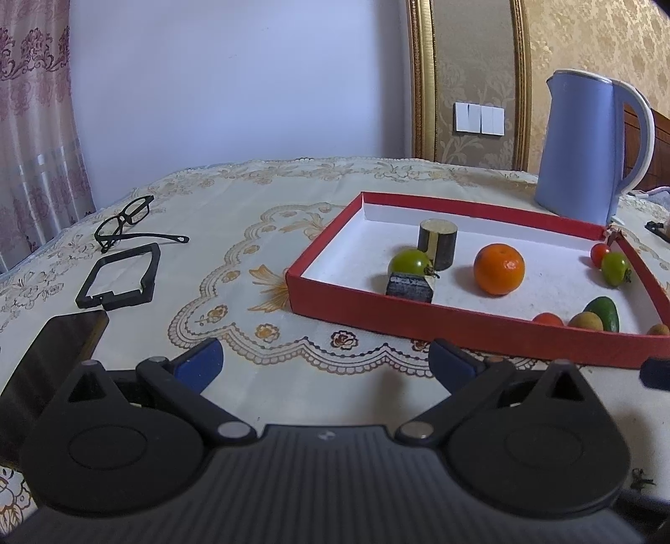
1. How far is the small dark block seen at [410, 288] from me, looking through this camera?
About 186 millimeters
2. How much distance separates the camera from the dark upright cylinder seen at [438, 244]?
About 245 millimeters
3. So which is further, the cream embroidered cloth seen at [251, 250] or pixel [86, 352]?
The cream embroidered cloth seen at [251, 250]
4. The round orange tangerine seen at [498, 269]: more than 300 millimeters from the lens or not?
No
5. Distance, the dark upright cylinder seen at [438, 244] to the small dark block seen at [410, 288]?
About 78 millimeters
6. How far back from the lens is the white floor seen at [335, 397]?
About 159 millimeters
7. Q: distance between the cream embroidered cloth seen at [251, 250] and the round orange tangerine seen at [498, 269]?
About 231 millimeters
